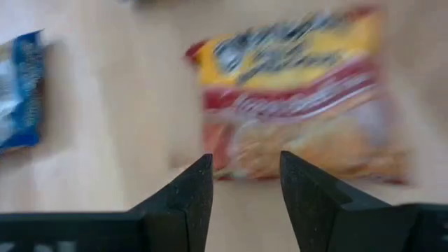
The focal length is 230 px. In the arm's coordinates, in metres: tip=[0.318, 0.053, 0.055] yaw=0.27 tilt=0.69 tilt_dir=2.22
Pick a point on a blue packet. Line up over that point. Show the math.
Blue packet: at (21, 51)
Spot straight below the gripper: (257, 170)
Gap right in the picture ≈ -0.236 m
Gap up in the picture ≈ 0.125 m
Picture right, in the arm's axes = (cos(yaw), sin(yaw)) = (cos(0.27), sin(0.27)) = (0.964, 0.267)
Picture up, in the arm's axes = (-sin(yaw), cos(yaw)) = (-0.267, 0.964)
Move = gap right × picture right + gap up × picture up = -0.236 × (0.964, 0.267) + 0.125 × (-0.267, 0.964) = (-0.261, 0.057) m
Goal = tip + move = (0.318, 0.053) + (-0.261, 0.057) = (0.057, 0.110) m
Distance to move = √((-0.261)² + 0.057²) = 0.267 m
Lined up before the move (within 0.02 m)? 0.267 ≥ 0.02, so no
